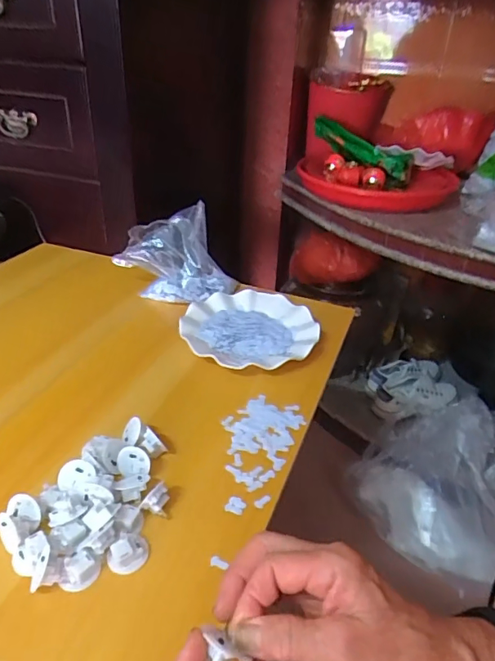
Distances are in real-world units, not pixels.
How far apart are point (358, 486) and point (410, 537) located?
0.143 meters

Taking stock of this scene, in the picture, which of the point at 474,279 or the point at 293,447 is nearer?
the point at 293,447

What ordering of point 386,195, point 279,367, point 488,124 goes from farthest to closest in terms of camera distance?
1. point 488,124
2. point 386,195
3. point 279,367

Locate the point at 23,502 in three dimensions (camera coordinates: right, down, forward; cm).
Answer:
(-18.9, 14.5, 41.2)

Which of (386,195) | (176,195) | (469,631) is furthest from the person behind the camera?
(176,195)

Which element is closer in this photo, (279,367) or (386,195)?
(279,367)

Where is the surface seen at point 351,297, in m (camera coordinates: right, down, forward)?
(0.266, -0.085, 1.252)

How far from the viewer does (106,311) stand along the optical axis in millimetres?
730

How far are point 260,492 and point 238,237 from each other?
1088 millimetres

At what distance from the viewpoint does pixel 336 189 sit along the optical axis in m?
1.009

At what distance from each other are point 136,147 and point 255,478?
919 millimetres

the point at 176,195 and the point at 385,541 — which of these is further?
the point at 176,195

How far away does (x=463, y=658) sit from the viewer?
278 mm

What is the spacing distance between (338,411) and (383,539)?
340 mm

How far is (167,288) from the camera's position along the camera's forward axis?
743 millimetres

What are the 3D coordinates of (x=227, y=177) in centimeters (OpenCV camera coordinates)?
(-5.7, -43.4, 139.6)

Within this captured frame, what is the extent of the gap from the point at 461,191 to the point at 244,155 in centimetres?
54.7

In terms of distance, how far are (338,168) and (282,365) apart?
0.665 meters

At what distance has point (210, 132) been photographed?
1168 millimetres

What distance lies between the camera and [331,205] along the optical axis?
3.419 ft

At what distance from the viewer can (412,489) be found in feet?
3.511

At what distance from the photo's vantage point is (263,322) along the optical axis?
701 millimetres

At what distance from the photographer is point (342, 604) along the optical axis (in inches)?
10.93
